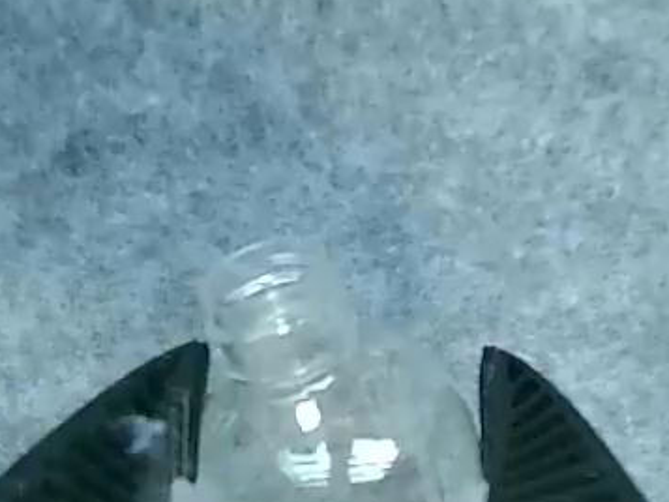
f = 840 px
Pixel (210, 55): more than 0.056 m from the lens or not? Yep
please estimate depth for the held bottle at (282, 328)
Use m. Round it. 0.13
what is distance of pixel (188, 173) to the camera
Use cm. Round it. 13
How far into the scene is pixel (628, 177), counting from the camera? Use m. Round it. 0.13
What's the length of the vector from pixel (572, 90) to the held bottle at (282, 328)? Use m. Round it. 0.06
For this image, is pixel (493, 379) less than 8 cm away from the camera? Nope
